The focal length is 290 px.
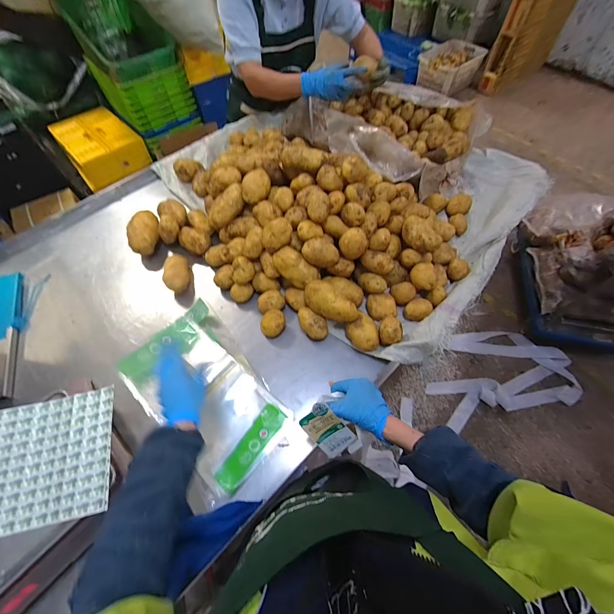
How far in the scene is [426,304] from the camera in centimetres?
70.2

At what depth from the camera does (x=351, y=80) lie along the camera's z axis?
33.40 inches

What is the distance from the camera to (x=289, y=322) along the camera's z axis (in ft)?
2.536

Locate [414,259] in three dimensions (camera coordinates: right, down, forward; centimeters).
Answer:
(27.5, -12.1, 73.1)

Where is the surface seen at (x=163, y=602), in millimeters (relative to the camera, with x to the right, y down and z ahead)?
(-163, 335, 326)

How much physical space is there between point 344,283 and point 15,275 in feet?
3.170

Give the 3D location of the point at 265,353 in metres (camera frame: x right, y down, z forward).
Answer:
(-0.103, 0.117, 0.716)

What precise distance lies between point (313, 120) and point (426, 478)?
109.2 centimetres

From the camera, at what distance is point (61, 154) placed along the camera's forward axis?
1.979m

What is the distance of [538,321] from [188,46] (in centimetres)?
227.9

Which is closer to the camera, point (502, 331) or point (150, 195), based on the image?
point (150, 195)

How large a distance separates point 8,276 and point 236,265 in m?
0.703

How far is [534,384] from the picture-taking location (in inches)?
53.02

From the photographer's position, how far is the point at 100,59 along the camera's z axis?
1.512m

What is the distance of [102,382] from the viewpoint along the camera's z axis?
2.310 feet

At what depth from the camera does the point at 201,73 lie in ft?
5.479

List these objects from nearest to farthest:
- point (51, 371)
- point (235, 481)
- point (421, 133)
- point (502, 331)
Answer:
point (235, 481) < point (51, 371) < point (421, 133) < point (502, 331)

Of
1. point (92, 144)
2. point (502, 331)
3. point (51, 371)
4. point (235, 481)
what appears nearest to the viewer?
point (235, 481)

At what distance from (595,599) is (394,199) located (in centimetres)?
79.3

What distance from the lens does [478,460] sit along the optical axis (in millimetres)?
402

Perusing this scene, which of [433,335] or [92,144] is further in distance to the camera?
[92,144]

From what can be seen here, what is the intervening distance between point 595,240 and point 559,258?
21.4 centimetres

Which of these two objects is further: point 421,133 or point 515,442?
point 515,442
